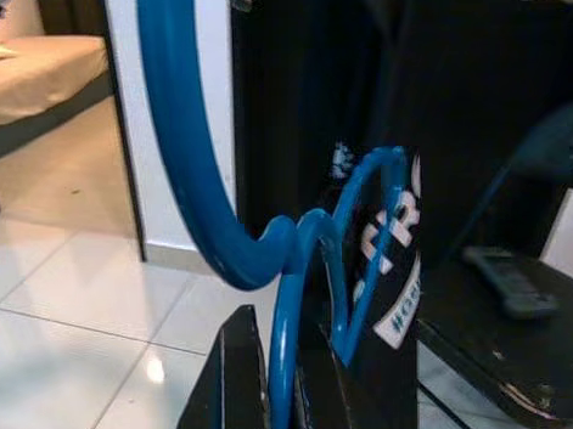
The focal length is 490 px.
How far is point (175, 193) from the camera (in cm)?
6.3
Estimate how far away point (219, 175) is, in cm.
6.4
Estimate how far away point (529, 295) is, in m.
0.856
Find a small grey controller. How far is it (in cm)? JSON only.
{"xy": [523, 302], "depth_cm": 84.7}
